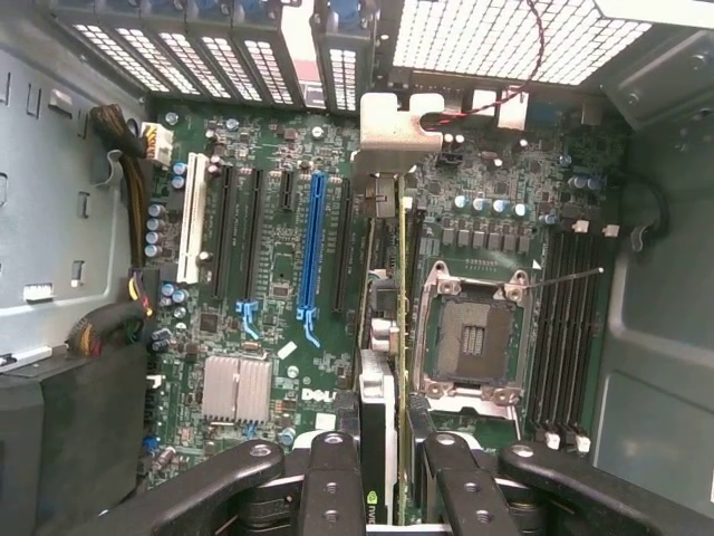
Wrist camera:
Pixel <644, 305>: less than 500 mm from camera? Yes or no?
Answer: yes
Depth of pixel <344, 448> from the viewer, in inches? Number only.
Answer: 4
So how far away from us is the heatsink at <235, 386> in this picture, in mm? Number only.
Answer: 298
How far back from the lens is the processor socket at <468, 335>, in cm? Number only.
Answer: 30
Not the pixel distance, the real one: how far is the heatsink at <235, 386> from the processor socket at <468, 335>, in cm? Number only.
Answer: 16
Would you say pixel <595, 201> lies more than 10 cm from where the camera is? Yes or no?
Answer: yes
